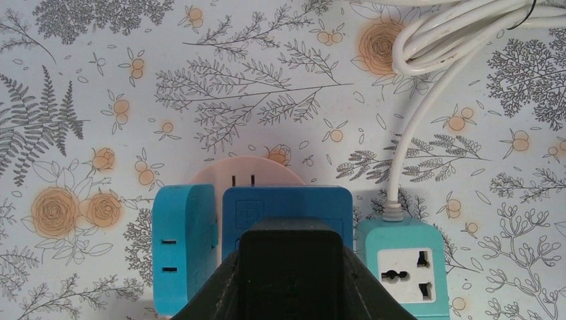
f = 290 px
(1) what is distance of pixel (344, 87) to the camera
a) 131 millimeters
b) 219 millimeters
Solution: b
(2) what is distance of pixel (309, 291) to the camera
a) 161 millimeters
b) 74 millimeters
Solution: b
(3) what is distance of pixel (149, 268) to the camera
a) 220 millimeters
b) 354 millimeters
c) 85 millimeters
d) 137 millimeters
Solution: a
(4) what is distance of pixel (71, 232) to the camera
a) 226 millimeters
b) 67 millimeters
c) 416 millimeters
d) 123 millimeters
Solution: a
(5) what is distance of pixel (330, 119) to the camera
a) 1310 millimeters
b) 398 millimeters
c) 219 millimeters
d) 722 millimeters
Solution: c
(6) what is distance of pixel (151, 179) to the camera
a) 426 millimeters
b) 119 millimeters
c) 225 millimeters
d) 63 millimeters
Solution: c
